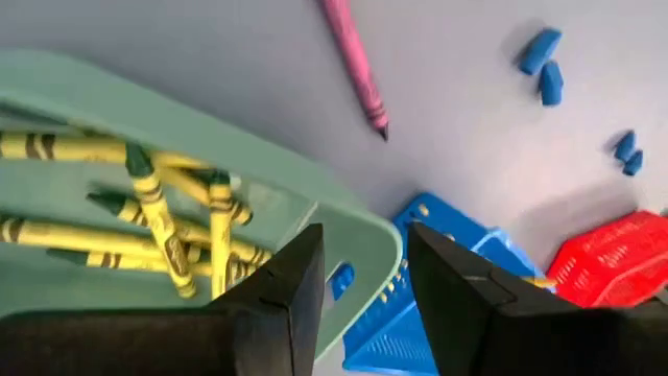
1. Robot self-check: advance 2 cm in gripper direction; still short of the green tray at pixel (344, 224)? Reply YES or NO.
YES.
